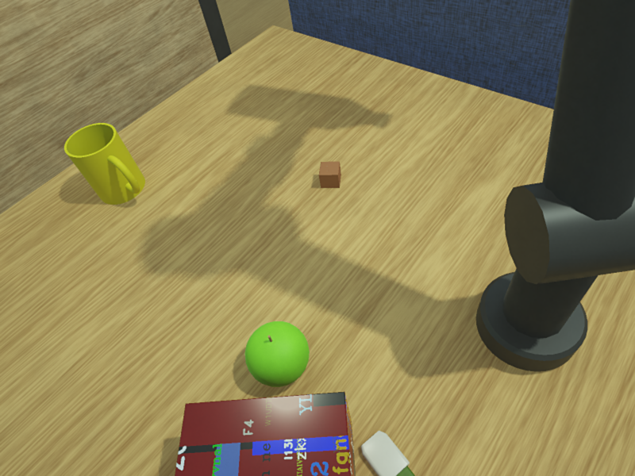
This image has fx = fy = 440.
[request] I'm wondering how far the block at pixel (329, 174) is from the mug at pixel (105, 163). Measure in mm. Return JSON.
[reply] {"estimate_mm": 302}
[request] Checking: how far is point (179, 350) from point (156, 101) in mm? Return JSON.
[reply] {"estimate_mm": 787}
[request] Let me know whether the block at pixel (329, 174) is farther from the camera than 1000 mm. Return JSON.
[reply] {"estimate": false}
